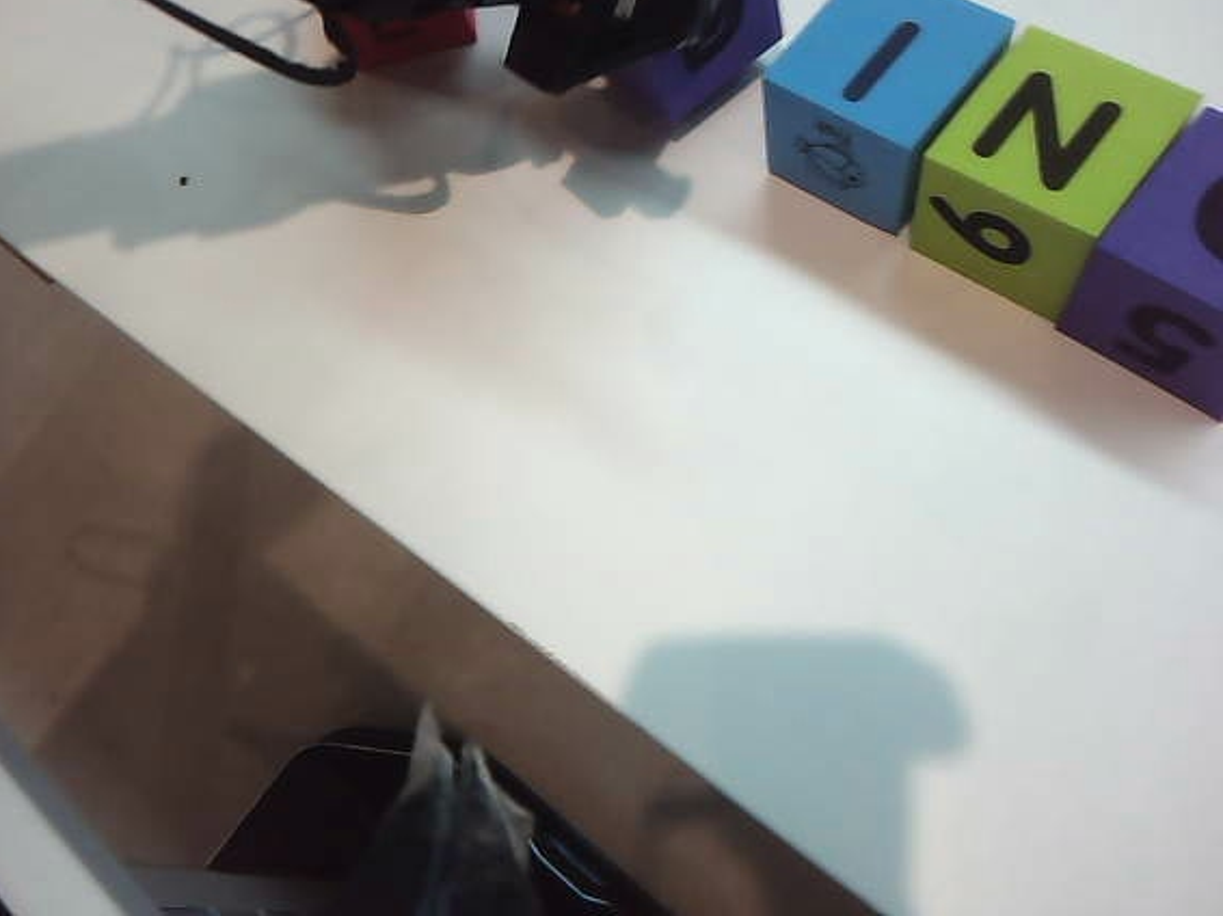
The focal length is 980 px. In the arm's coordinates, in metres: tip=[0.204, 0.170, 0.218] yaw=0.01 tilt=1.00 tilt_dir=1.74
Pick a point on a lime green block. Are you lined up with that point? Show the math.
Lime green block: at (1018, 193)
Spot straight below the gripper: (690, 826)
Offset right in the picture ≈ 0.099 m
Offset up in the picture ≈ 0.153 m
Picture right, in the arm's axes = (cos(yaw), sin(yaw)) = (cos(0.01), sin(0.01)) = (1.000, 0.010)
Picture up, in the arm's axes = (-sin(yaw), cos(yaw)) = (-0.010, 1.000)
Move = offset right * picture right + offset up * picture up = 0.099 * (1.000, 0.010) + 0.153 * (-0.010, 1.000) = (0.097, 0.154) m
Target = tip + move = (0.204, 0.170) + (0.097, 0.154) = (0.301, 0.324) m
Distance to move = sqrt(0.097^2 + 0.154^2) = 0.182 m
Lined up (within 0.02 m)? 0.182 >= 0.02, so no
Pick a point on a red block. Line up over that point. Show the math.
Red block: at (381, 42)
Spot straight below the gripper: (690, 826)
Offset right in the picture ≈ -0.106 m
Offset up in the picture ≈ 0.281 m
Picture right, in the arm's axes = (cos(yaw), sin(yaw)) = (cos(0.01), sin(0.01)) = (1.000, 0.010)
Picture up, in the arm's axes = (-sin(yaw), cos(yaw)) = (-0.010, 1.000)
Move = offset right * picture right + offset up * picture up = -0.106 * (1.000, 0.010) + 0.281 * (-0.010, 1.000) = (-0.109, 0.280) m
Target = tip + move = (0.204, 0.170) + (-0.109, 0.280) = (0.095, 0.450) m
Distance to move = sqrt((-0.109)^2 + 0.280^2) = 0.300 m
Lined up already (within 0.02 m)? 0.300 >= 0.02, so no
